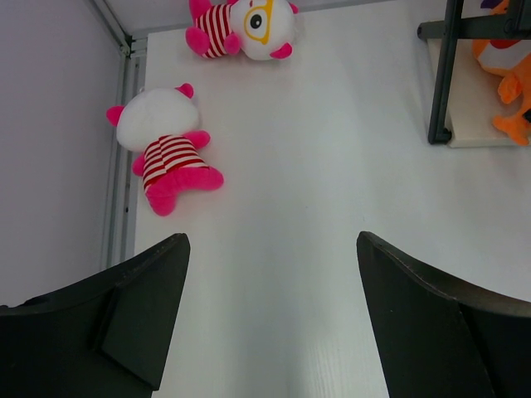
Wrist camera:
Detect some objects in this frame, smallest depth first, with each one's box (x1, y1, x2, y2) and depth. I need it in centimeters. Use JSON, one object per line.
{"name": "black metal rack", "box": [417, 0, 531, 144], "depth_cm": 30.3}
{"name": "orange plush toy", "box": [472, 0, 531, 145], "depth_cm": 45.6}
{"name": "pink panda plush toy", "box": [106, 84, 224, 216], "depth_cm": 48.0}
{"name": "pink panda plush toy", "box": [185, 0, 298, 61], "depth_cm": 52.3}

